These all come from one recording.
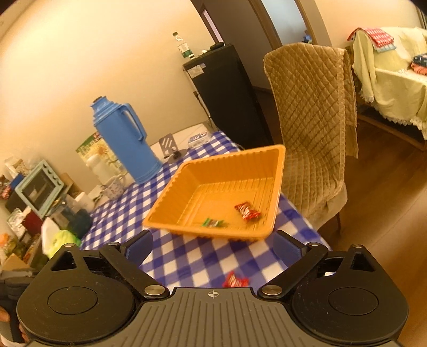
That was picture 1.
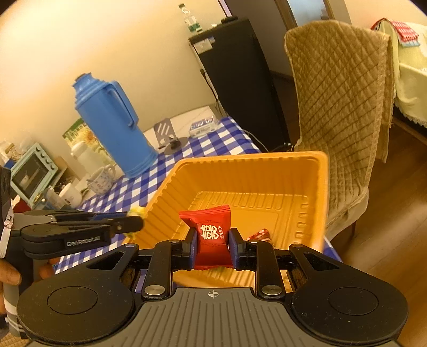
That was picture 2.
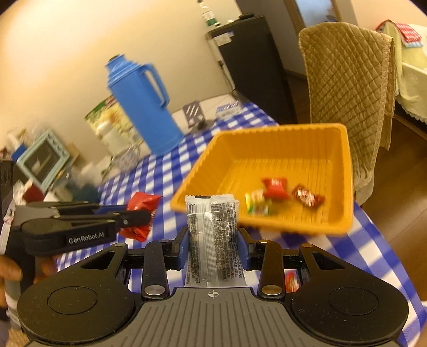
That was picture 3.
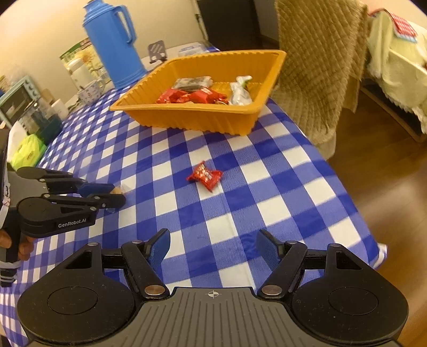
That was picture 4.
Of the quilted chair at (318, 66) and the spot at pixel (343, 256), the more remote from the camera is the quilted chair at (318, 66).
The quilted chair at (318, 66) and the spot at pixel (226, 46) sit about 52.9 cm from each other.
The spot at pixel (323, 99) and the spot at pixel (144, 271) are 82.3 cm apart.
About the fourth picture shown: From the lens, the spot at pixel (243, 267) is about 17.1 cm away.
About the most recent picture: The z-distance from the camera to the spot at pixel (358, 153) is 104.9 cm.
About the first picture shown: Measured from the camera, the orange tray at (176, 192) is 48.2 cm away.
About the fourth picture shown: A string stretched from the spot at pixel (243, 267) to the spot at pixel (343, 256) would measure 11.3 cm.
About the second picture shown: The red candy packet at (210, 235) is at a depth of 13.8 cm.
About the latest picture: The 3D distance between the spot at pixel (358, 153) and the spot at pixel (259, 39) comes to 93.7 cm.
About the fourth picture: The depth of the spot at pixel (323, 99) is 64.4 cm.
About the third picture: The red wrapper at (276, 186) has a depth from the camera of 31.1 cm.
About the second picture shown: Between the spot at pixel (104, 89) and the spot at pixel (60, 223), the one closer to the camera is the spot at pixel (60, 223).
